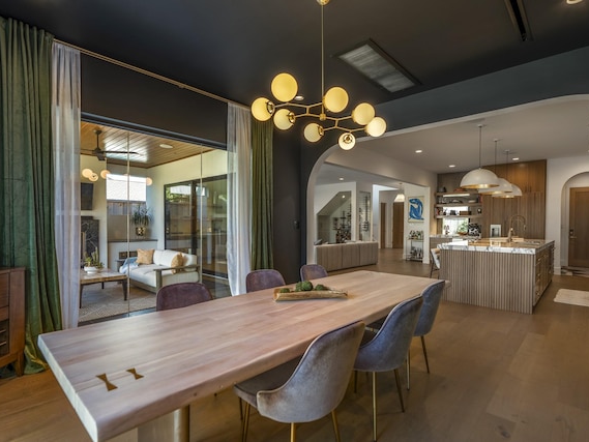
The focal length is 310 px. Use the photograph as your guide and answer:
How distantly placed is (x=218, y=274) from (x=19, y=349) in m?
2.34

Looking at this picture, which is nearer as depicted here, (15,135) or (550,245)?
(15,135)

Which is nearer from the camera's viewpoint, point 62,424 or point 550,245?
point 62,424

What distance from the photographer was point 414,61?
10.5 feet

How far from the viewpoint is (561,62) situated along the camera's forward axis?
9.81ft

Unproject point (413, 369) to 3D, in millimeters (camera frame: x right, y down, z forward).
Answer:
(1052, 1307, 2713)

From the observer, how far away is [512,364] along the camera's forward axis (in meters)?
2.74

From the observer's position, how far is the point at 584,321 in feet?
12.8

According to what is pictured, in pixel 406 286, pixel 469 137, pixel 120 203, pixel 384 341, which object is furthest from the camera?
pixel 469 137

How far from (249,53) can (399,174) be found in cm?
598

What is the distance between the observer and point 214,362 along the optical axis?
1.22 meters

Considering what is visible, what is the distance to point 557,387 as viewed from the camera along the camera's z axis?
234 cm

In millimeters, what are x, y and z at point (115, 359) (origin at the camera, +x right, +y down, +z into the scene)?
(-710, 551, 1260)

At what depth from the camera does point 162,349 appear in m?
1.36

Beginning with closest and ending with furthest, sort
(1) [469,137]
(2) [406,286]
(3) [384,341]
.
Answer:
(3) [384,341], (2) [406,286], (1) [469,137]

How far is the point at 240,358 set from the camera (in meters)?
1.26

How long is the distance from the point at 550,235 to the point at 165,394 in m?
9.39

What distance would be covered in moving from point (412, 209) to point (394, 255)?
1.95m

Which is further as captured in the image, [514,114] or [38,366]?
[514,114]

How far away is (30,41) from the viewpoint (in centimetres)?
274

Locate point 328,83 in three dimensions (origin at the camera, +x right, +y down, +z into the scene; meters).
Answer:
(0.40, -1.61, 3.62)

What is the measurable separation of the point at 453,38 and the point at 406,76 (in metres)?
0.74

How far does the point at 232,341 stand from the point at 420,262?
9.22 m
